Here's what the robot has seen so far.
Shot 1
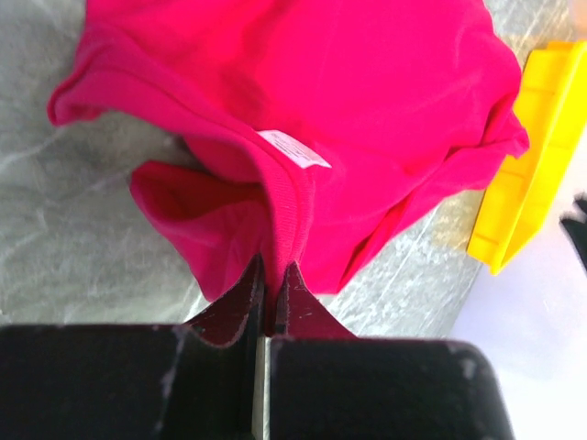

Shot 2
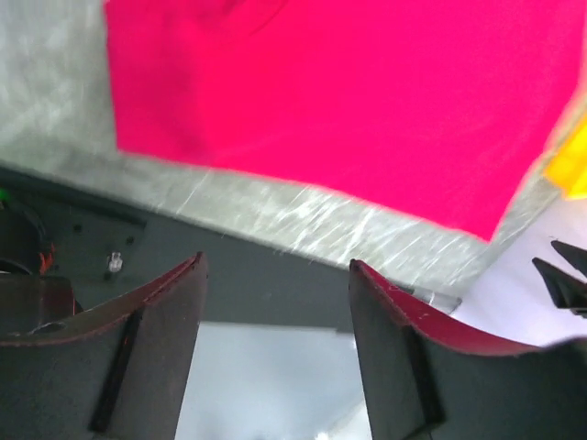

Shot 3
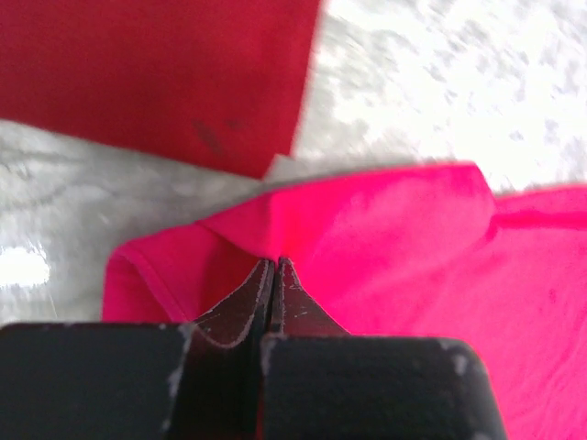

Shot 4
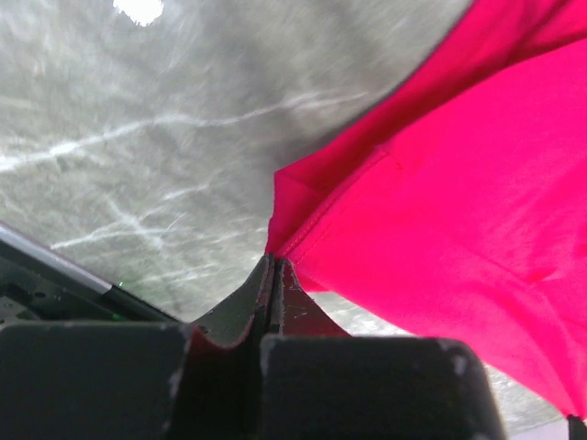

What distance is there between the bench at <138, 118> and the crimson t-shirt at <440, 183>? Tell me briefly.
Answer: Around 16.7cm.
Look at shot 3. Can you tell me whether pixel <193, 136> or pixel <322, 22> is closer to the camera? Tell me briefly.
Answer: Pixel <193, 136> sits closer.
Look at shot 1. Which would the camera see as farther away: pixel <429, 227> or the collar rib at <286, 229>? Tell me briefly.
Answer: That would be pixel <429, 227>.
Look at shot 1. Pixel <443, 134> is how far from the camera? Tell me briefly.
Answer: It's about 38.1cm away.
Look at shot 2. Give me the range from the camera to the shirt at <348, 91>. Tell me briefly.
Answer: I'd estimate 30.3cm.
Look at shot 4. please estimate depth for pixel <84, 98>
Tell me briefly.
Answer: Looks like 16.2cm.
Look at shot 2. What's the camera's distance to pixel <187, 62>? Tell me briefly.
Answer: Pixel <187, 62> sits about 23.1cm away.
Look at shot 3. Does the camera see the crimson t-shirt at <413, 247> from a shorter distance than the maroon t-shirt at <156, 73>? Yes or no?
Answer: No.
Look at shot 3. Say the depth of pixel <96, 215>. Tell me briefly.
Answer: Somewhere near 15.3cm.
